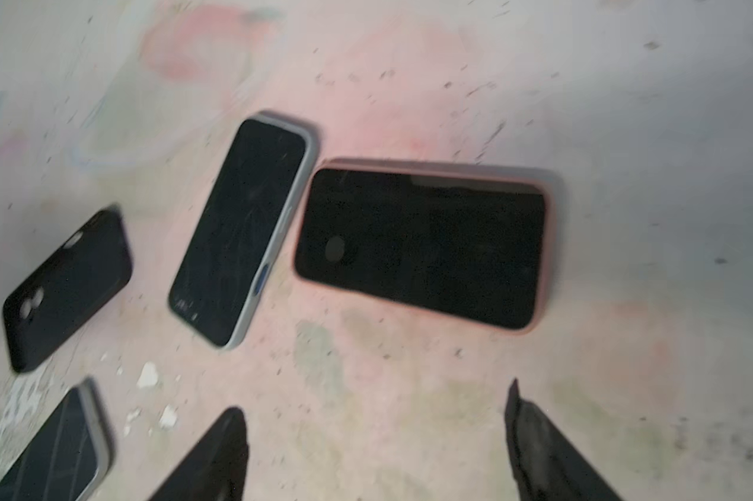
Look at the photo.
<question>Turning the photo 90 degrees so its left edge becomes the bottom, would the pale-cased phone @ (240, 232) be above or below the gripper?</question>
<answer>Below</answer>
<question>Which side of the pale-cased phone @ (240, 232) is its far side from the gripper, left or right, as the camera sees it?</question>
<answer>Left</answer>
